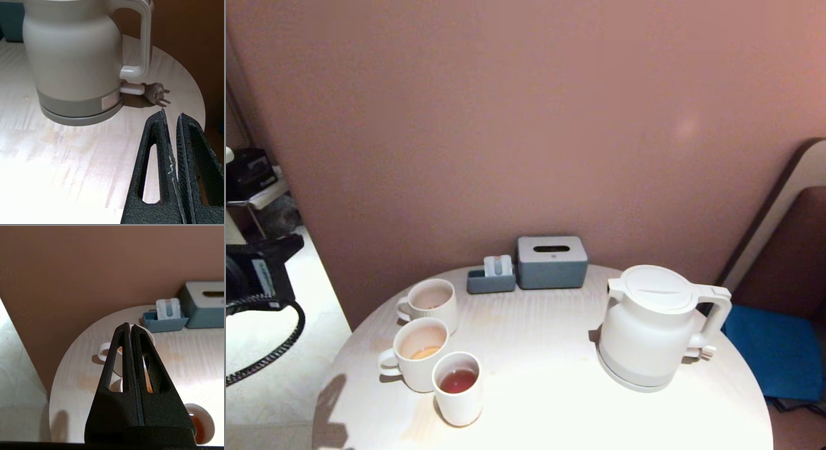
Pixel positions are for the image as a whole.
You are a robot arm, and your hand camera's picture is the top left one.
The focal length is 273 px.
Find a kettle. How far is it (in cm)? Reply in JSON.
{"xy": [75, 49], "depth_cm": 34.2}
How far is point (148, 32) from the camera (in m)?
0.35
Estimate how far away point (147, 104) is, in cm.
45.8
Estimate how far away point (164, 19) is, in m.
0.71
